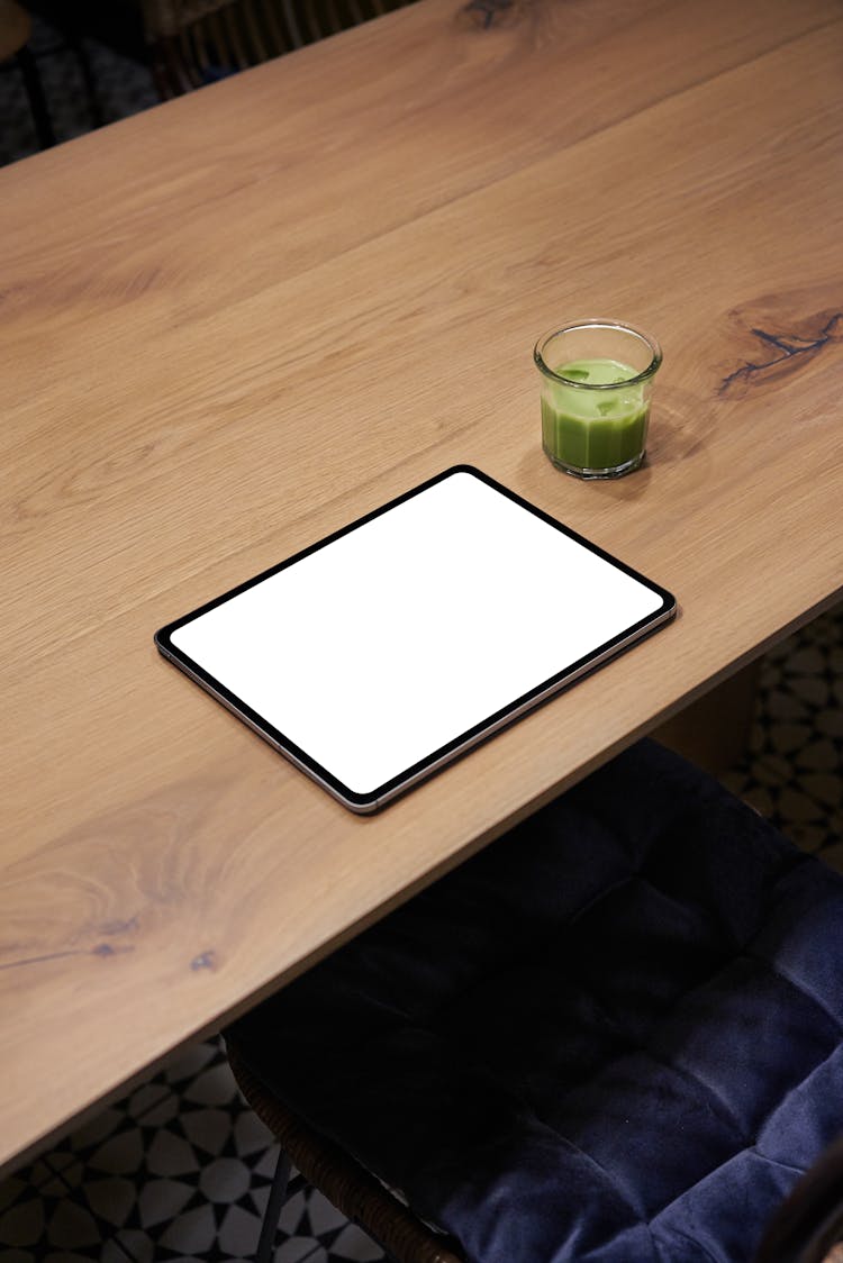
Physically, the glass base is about 0.06 meters in length.
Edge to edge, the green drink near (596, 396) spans 0.07 meters.
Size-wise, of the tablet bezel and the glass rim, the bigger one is the tablet bezel.
